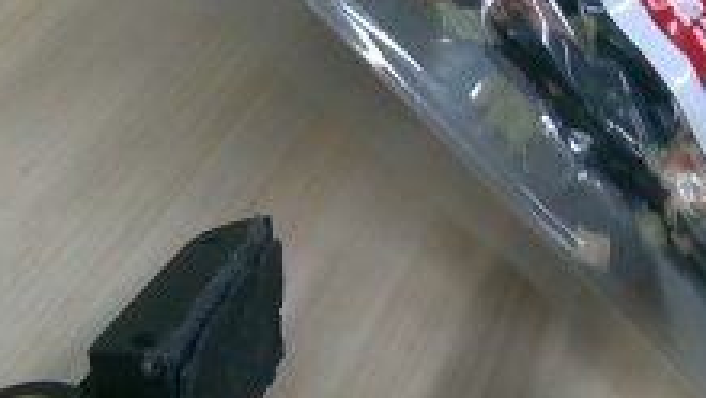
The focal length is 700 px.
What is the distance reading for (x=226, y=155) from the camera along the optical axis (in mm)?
132

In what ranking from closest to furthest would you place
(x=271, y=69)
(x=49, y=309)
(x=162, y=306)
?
(x=162, y=306), (x=49, y=309), (x=271, y=69)

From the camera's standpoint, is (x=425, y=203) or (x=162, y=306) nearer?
(x=162, y=306)

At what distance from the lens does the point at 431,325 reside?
126mm

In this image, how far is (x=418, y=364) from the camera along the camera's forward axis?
12.3cm

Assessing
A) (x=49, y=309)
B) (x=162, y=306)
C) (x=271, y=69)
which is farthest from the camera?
(x=271, y=69)

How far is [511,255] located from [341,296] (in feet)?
0.114

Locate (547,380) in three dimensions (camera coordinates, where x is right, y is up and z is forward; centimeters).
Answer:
(3.6, -3.4, 12.6)

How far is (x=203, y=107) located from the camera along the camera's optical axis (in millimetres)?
135

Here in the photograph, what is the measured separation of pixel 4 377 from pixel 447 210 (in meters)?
0.079

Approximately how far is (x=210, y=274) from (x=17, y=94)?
0.231 ft

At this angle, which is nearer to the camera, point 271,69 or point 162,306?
point 162,306

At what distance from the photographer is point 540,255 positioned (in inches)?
5.34

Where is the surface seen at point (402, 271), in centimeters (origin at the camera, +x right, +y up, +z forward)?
(1.0, -1.3, 12.9)

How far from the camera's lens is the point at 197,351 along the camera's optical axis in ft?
0.229

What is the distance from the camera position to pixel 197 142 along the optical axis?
0.132 meters

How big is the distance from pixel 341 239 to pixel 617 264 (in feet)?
0.166

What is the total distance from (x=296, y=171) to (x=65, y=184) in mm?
39

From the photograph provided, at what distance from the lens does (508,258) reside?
0.134 meters

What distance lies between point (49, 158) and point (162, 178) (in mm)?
18

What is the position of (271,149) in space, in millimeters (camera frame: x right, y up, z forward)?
(-15, 9, 134)

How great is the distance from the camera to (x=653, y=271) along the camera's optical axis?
0.383 ft
